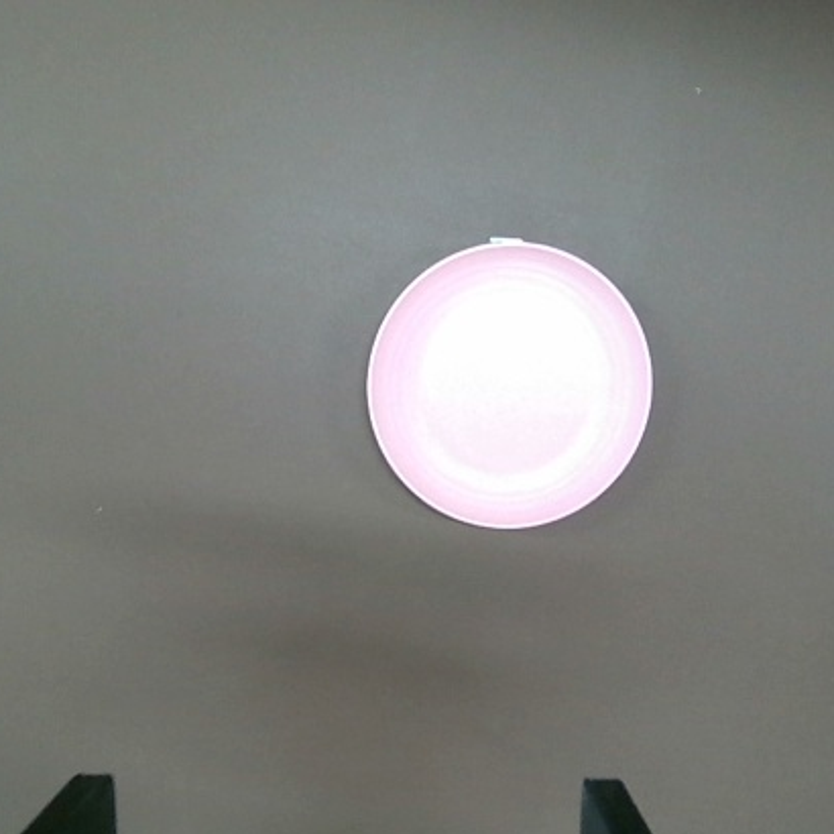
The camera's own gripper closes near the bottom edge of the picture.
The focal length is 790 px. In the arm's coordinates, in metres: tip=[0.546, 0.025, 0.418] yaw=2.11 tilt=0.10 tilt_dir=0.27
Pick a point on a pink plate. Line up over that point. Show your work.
Pink plate: at (509, 383)
Spot straight below the gripper: (401, 480)
Offset right in the image ~ 0.078 m
Offset up in the image ~ 0.066 m
Image right, in the arm's axes = (cos(yaw), sin(yaw)) = (cos(2.11), sin(2.11)) = (-0.513, 0.858)
Image up, in the arm's axes = (-sin(yaw), cos(yaw)) = (-0.858, -0.513)
Move = offset right * image right + offset up * image up = 0.078 * (-0.513, 0.858) + 0.066 * (-0.858, -0.513) = (-0.097, 0.033) m
New position = tip + move = (0.546, 0.025) + (-0.097, 0.033) = (0.449, 0.058) m
Length of the move = sqrt((-0.097)**2 + 0.033**2) = 0.102 m
Lined up before the move (within 0.02 m)? 0.102 >= 0.02, so no
